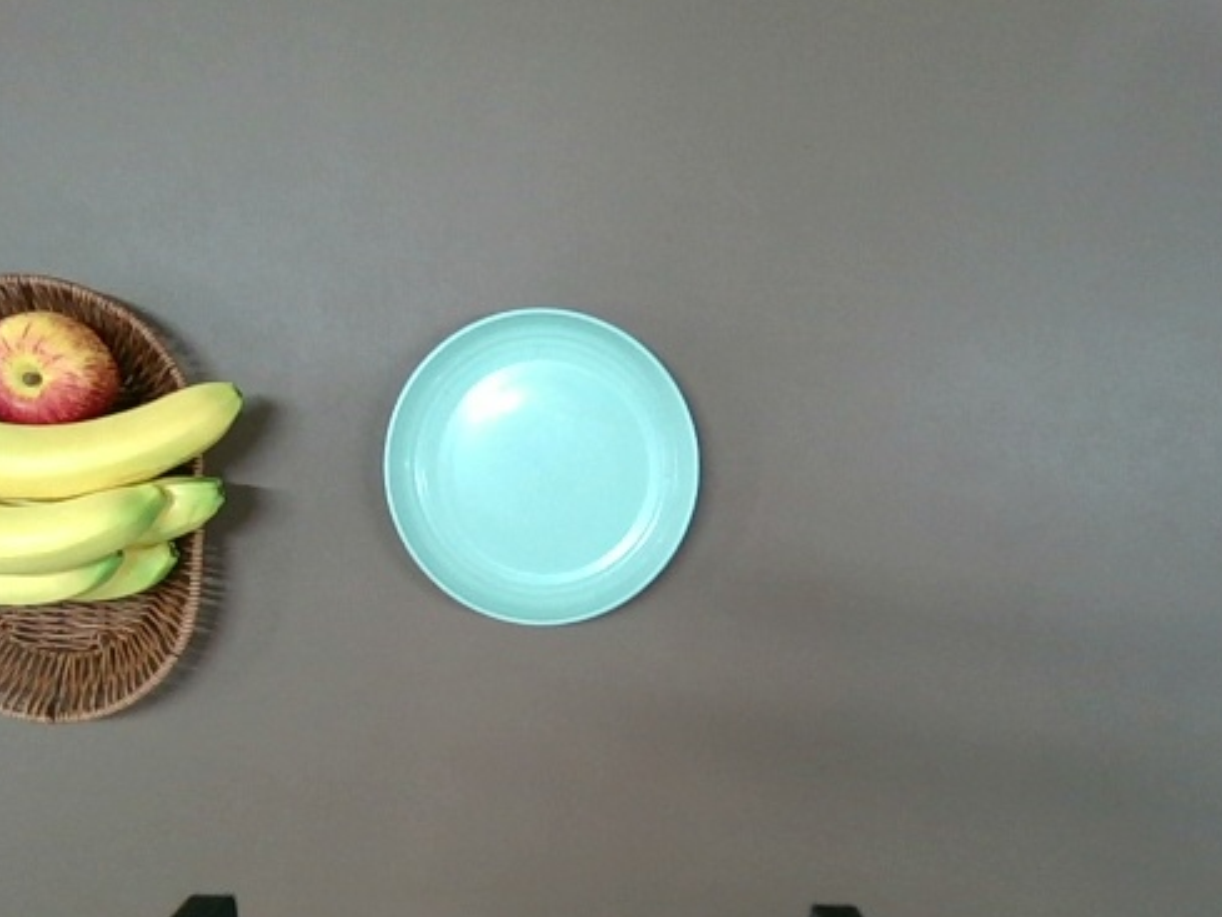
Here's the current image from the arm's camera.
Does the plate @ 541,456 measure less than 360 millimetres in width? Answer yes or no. Yes.
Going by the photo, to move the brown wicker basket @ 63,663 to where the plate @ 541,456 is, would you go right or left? Right.
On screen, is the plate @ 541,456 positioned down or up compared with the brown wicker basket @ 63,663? Up.
